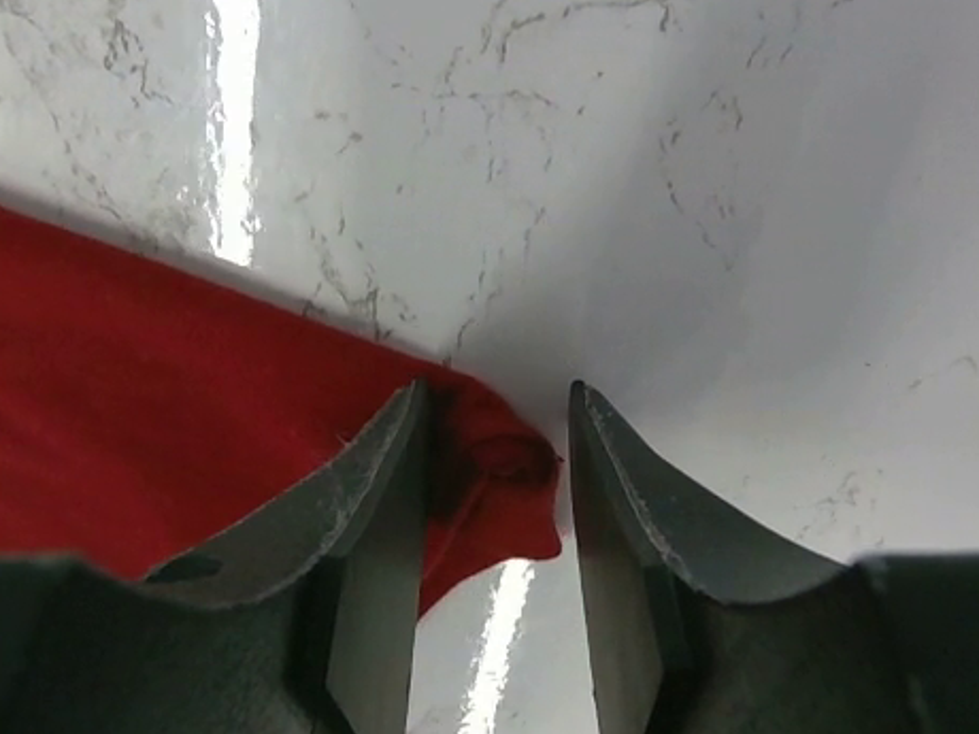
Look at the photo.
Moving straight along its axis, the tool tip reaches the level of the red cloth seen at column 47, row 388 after 0.9cm.
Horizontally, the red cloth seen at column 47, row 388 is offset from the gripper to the left.
